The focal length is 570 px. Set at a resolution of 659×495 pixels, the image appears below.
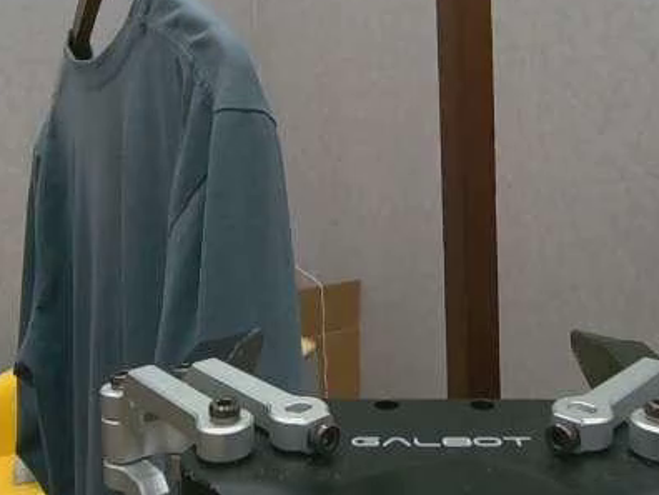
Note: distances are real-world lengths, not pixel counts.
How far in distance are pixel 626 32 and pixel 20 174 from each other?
1509 millimetres

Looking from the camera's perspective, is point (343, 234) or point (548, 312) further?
point (343, 234)

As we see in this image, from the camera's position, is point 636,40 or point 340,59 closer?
point 636,40

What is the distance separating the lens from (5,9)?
1525mm

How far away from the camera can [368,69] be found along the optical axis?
1532 mm

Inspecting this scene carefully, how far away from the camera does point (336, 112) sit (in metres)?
1.653

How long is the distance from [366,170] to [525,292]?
22.61 inches

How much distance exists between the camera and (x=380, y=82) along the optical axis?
59.07 inches

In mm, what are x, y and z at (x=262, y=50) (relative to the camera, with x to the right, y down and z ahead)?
(-227, -677, 1942)

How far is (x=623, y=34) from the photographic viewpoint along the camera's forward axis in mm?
972

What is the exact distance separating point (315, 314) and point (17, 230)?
0.819 metres

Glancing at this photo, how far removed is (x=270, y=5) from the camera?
1887 mm

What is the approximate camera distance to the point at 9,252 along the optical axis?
160.2 cm

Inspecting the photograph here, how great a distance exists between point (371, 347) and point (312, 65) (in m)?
0.855

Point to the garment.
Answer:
(145, 240)

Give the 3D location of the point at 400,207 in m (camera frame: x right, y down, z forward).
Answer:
(0.187, -0.108, 1.483)

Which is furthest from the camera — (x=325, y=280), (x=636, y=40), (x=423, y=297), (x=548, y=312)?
(x=325, y=280)

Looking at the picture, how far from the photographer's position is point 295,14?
178.1 centimetres
